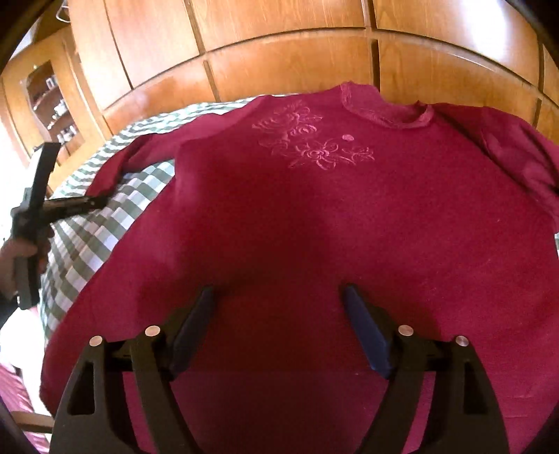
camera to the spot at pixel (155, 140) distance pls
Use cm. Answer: roughly 30 cm
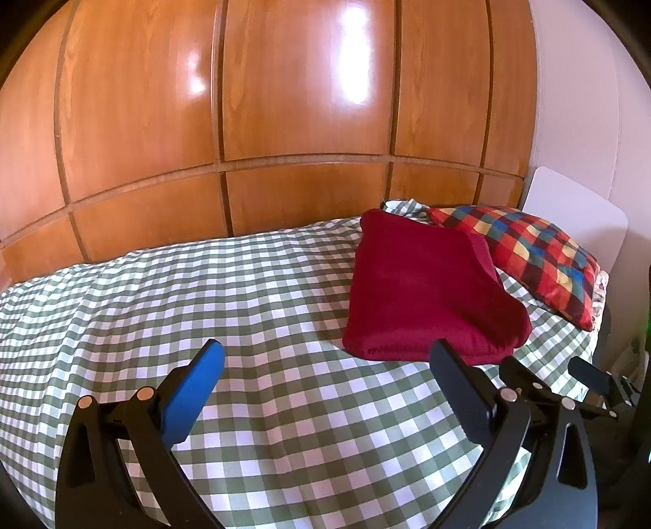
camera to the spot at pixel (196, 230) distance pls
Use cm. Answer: roughly 50 cm
